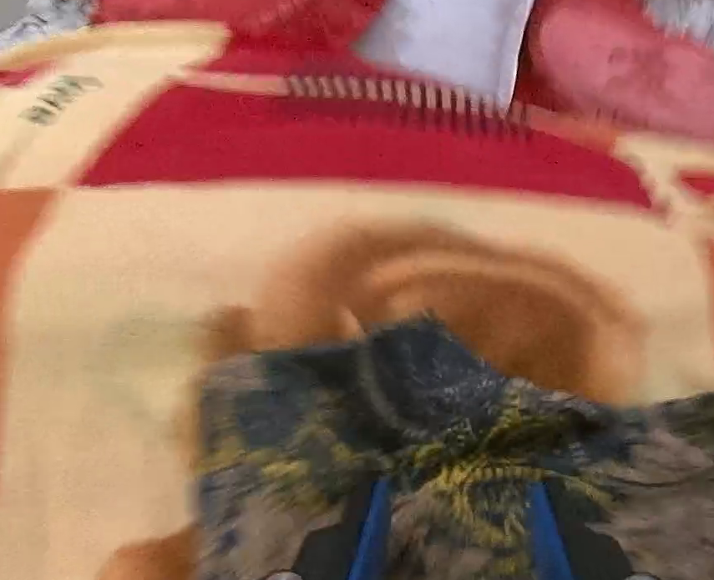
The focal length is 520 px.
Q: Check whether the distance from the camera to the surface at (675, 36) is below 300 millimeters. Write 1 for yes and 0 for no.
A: 0
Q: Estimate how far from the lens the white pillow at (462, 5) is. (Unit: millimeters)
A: Estimated at 569 millimeters.
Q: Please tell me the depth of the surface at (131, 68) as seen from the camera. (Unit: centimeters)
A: Depth: 29.2 centimeters.
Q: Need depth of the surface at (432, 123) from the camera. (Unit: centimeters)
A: The depth is 27.2 centimeters.
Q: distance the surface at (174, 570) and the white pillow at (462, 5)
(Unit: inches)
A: That's roughly 25.6 inches.
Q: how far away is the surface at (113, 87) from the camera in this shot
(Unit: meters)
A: 0.266 meters, roughly.
